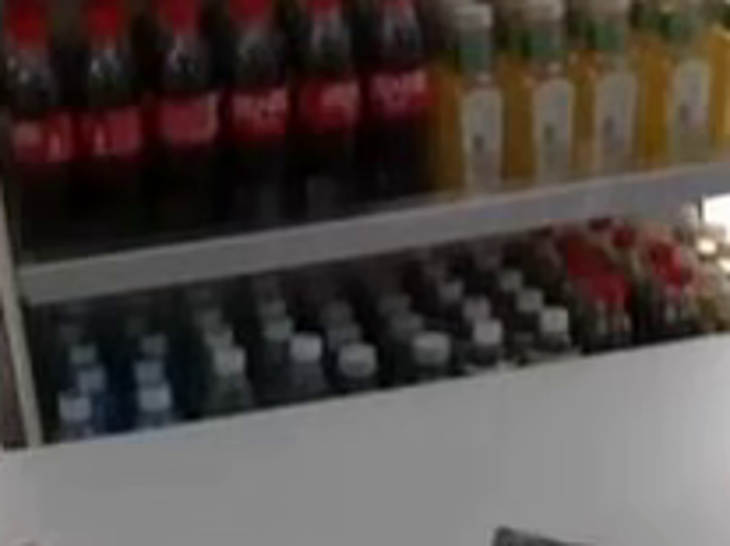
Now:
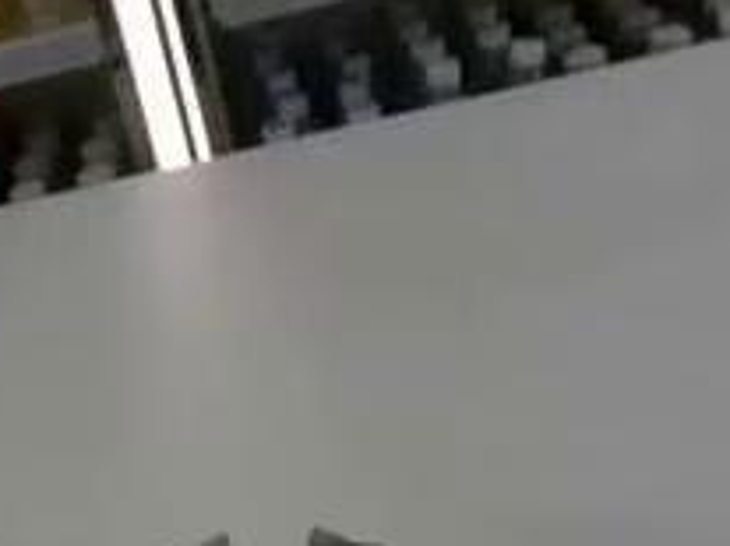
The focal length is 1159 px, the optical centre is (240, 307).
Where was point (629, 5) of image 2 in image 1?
[399, 310]
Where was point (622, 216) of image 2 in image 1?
[332, 542]
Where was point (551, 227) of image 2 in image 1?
out of view
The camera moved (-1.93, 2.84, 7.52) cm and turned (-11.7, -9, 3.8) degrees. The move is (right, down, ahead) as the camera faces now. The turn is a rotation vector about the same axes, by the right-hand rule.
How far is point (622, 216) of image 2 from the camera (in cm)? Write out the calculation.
Match in image 1: (332, 542)
Lens distortion: small
Without the rotation = (332, 542) rotated by (11.7, 9, -3.8) degrees = (524, 292)
Shift in x = 524 - 622 = -98 px
Pixels from centre = 524 - 240 = 284 px
Depth = (focal length * move right - pixels from centre * move ahead) / shift = (1159 * (-1.93) - 284 * 7.52) / (-98) = (-2236.87 - 2135.68) / (-98) = -4372.55 / (-98) = 44.6 cm
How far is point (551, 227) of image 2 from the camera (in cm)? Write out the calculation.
Match in image 1: out of view, so can't triangulate
Estimated depth ≈ 44.6 cm
